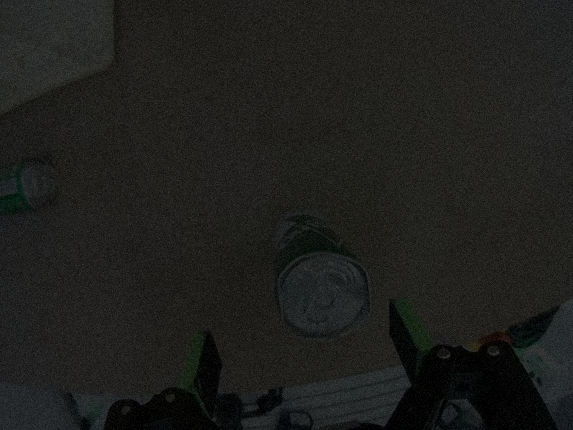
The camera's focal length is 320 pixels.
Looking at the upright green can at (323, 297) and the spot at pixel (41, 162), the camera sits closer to the upright green can at (323, 297).
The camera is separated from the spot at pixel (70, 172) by 26 cm.
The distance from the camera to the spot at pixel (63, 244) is 27 cm.
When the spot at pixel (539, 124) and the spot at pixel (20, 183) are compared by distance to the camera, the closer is the spot at pixel (20, 183).
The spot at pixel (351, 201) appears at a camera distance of 28 cm.
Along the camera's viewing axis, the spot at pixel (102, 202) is 27 cm out.
